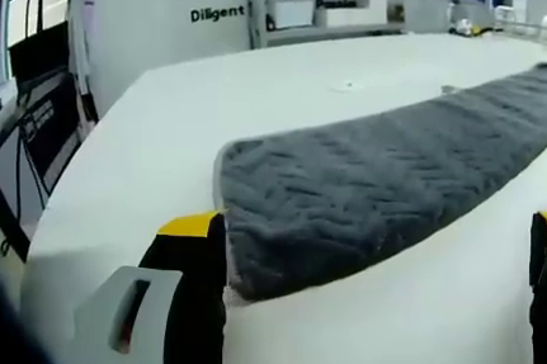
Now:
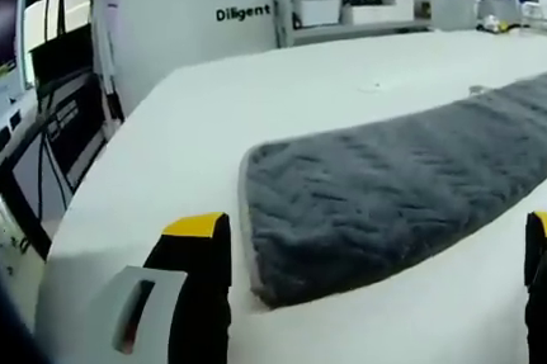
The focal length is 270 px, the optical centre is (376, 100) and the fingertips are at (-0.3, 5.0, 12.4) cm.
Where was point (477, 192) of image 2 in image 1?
[451, 186]
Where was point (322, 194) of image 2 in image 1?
[297, 189]
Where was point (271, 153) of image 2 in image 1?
[245, 150]
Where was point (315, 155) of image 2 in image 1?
[289, 151]
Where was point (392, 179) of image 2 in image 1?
[366, 174]
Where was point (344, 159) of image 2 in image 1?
[318, 155]
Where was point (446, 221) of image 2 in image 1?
[419, 213]
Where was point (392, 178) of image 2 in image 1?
[366, 173]
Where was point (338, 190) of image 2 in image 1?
[312, 185]
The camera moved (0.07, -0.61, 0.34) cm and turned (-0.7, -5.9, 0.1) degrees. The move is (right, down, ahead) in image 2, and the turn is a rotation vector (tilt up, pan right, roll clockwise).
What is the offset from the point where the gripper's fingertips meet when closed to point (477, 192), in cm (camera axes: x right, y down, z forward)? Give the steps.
Same point in image 1: (451, 186)
Lens distortion: too large to triangulate
Depth by eye ~ 18.3 cm
Right of the camera ~ 7.6 cm
Down from the camera ~ 6.9 cm
From the fingertips = (right, down, depth) - fingertips = (7.6, 6.9, 18.3) - (-0.3, 5.0, 12.4) = (7.9, 1.9, 5.9) cm
Between the fingers? no
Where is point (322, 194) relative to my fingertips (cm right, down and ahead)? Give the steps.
Same point in image 1: (297, 189)
Lens distortion: small
Corrected for the turn = (297, 189) rotated by (0.7, 5.9, -0.1) degrees = (327, 183)
Shift in y = 183 - 194 = -11 px
Pixels from centre = 183 - 100 = 83 px
Depth = (focal length * move down - pixels from centre * move ahead) / shift = (270 * (-0.61) - 83 * 0.34) / (-11) = (-164.7 - 28.22) / (-11) = -192.92 / (-11) = 17.5 cm
Right of the camera ~ -3.7 cm
Down from the camera ~ 6.5 cm
From the fingertips = (right, down, depth) - fingertips = (-3.7, 6.5, 17.5) - (-0.3, 5.0, 12.4) = (-3.4, 1.5, 5.1) cm
Between the fingers? no
